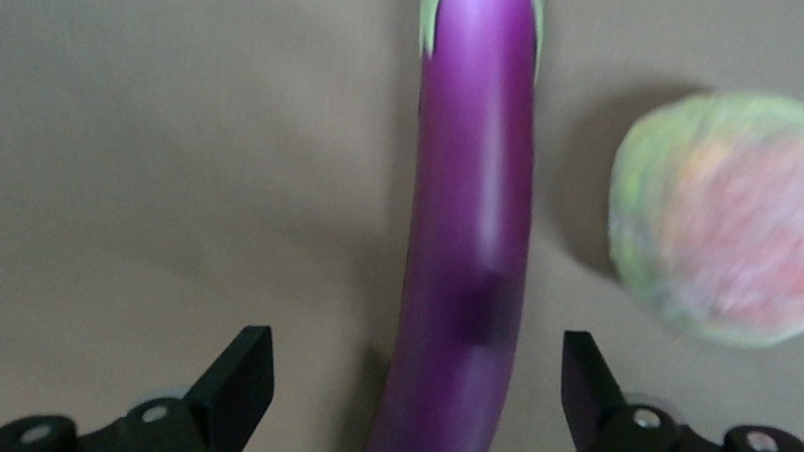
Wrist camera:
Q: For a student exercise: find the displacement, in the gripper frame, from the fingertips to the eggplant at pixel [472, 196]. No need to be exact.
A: right: 2 centimetres, then up: 5 centimetres, then back: 1 centimetre
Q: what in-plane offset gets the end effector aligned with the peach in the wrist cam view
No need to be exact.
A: right: 8 centimetres, then up: 5 centimetres
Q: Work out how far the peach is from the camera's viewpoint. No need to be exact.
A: 14 centimetres
